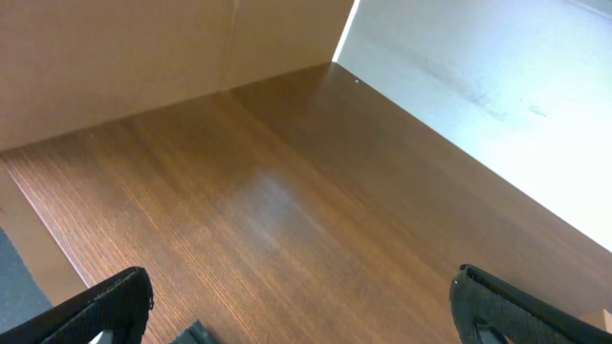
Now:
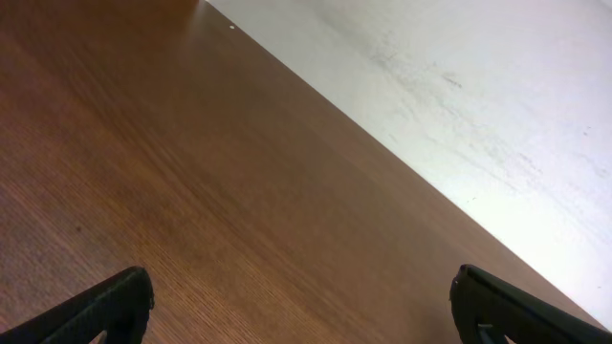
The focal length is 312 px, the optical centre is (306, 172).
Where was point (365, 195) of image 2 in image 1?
[466, 202]
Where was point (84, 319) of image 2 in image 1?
on the gripper
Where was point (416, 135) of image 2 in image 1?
[508, 153]
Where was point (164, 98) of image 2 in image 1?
[336, 148]
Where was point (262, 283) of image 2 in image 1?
[407, 253]
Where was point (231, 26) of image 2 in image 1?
[356, 80]
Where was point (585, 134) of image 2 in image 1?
out of view
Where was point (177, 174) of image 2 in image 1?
[354, 194]
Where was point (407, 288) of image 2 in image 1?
[498, 264]
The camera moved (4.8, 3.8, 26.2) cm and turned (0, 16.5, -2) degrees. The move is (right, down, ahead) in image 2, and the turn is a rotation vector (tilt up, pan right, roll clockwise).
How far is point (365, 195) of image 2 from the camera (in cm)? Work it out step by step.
Match in image 1: (466, 202)
Lens distortion: small
With the camera's turn undone = (466, 202) rotated by (0, -16.5, 2) degrees = (364, 203)
Disparity in y = 203 - 195 = 8 px, too small to triangulate
Depth ~ 45.7 cm
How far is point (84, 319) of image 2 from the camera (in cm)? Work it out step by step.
Match in image 1: it moves with the camera, so can't triangulate
Depth ~ 6.8 cm
